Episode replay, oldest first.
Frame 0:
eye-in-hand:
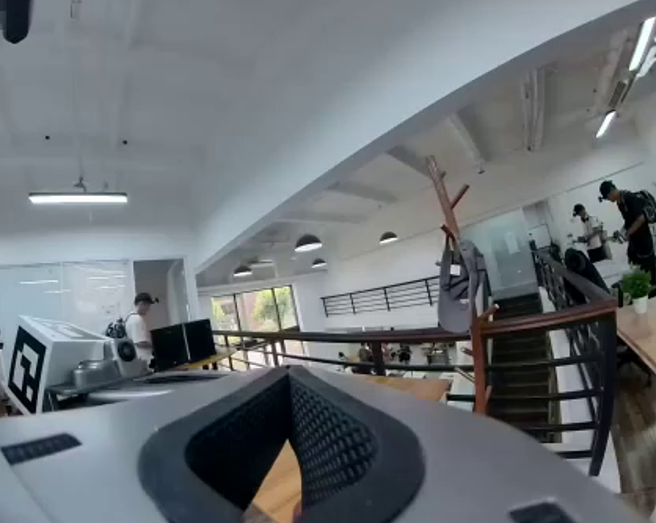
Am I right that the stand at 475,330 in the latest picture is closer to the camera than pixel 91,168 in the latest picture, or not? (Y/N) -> Y
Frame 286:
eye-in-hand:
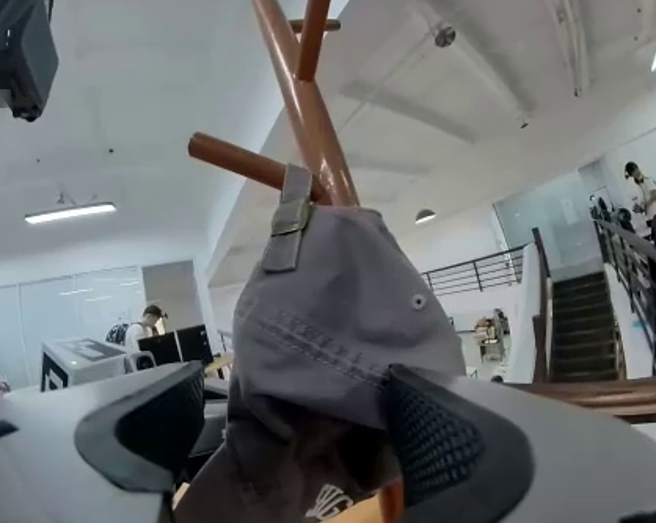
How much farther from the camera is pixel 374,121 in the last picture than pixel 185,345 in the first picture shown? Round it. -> 1.1 meters
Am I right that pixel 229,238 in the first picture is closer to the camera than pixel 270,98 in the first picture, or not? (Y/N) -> N
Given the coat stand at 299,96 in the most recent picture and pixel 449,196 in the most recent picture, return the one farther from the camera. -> Pixel 449,196 in the most recent picture
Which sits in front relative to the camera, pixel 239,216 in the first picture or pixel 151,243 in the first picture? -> Pixel 239,216 in the first picture
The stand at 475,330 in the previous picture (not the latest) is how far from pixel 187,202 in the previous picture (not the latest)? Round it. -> 4.5 meters
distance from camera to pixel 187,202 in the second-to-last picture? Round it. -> 3.8 meters
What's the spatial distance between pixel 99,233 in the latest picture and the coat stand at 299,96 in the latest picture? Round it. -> 4.6 meters
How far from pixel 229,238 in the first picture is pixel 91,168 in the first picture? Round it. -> 2.5 meters
